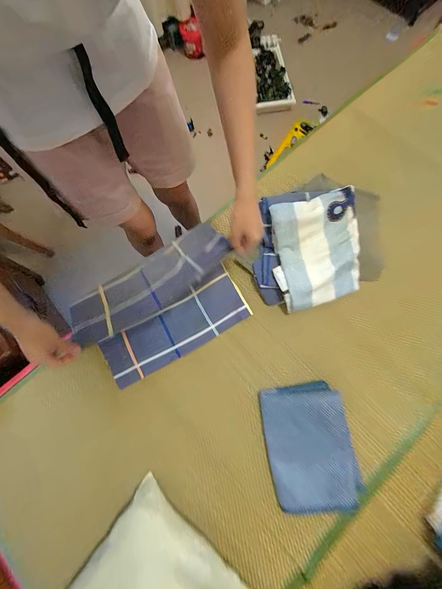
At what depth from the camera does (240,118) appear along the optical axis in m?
0.381

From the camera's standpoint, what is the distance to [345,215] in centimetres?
59.8

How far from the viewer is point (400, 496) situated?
53.8cm

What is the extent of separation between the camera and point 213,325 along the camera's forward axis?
63.0 cm

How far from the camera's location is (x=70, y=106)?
37.7cm

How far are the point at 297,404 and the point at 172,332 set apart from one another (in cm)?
34.4

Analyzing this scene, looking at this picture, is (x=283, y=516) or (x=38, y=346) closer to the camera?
(x=38, y=346)

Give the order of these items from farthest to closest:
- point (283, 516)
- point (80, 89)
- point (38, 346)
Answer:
point (283, 516), point (38, 346), point (80, 89)

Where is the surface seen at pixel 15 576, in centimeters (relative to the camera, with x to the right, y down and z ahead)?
(-41.7, 57.2, 49.9)

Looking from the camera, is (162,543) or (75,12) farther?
(162,543)

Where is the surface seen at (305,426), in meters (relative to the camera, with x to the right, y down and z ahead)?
(0.187, 0.291, 0.546)

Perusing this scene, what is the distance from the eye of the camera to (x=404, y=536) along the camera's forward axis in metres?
0.513

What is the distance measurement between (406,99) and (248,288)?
1371 millimetres

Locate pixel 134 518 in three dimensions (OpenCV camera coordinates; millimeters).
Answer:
(-174, 449, 495)

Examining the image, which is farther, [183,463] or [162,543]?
[183,463]

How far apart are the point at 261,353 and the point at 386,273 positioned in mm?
994

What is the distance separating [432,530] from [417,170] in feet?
4.308

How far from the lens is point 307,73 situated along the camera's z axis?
167.0cm

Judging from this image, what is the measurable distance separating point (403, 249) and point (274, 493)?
119.1cm

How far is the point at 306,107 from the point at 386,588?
5.891ft

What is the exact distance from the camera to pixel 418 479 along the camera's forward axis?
54.3 cm

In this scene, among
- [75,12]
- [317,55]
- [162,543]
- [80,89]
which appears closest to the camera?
[75,12]

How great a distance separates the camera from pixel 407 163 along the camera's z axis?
3.840ft
